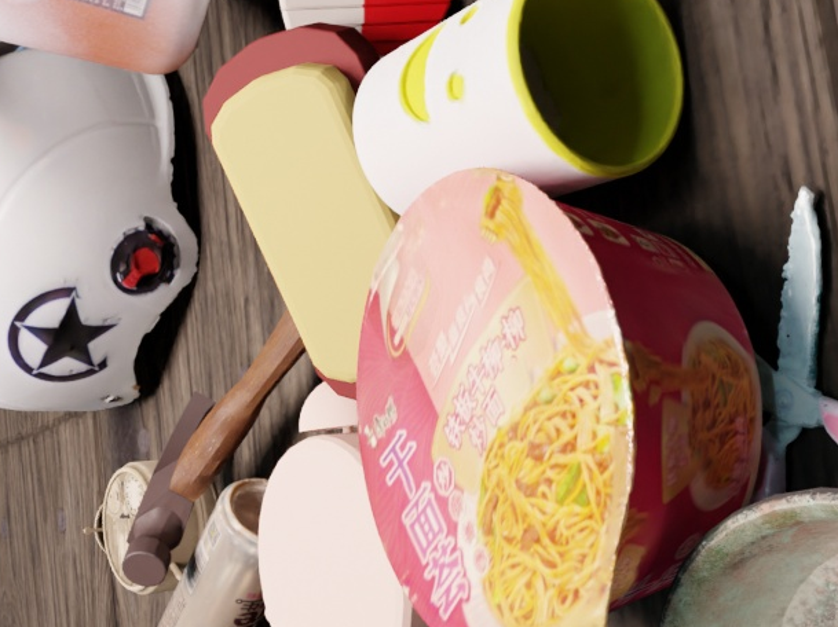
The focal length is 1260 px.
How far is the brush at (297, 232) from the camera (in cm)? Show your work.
Edge pixels: (297, 27), (340, 394)
True size parallel to the image plane ≈ 16.5 cm
Size in pixels = √((340 - 297)² + (394 - 27)²) = 370 px
Distance = focal length · true size / size in pixels = 1260 · 16.5 / 370 = 56.2 cm
